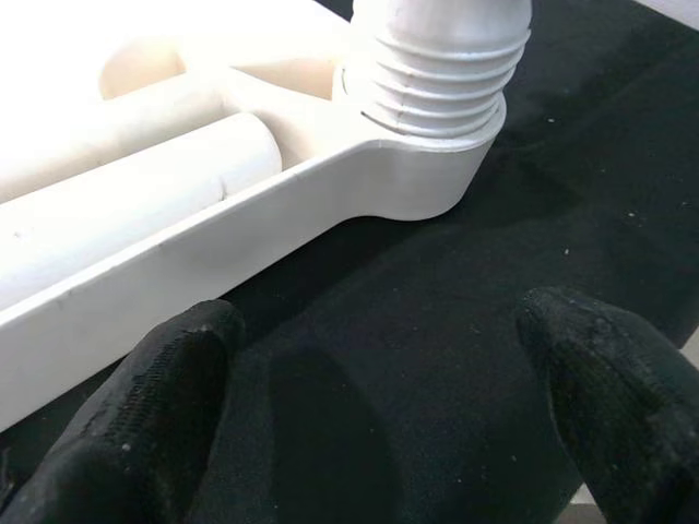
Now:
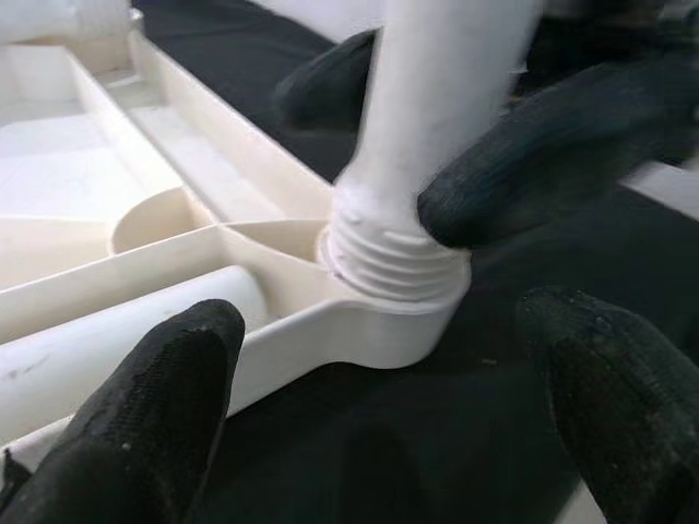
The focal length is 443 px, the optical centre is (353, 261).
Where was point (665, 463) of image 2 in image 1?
on the gripper
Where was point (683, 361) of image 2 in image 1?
on the gripper
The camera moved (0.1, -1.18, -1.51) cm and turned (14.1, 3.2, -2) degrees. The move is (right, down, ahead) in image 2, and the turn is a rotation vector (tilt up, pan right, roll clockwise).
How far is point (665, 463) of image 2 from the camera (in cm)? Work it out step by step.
In image 1: it moves with the camera, so can't triangulate
Depth by eye ≈ 5.8 cm
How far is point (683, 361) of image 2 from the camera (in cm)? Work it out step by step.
In image 1: it moves with the camera, so can't triangulate
Depth by eye ≈ 6.7 cm
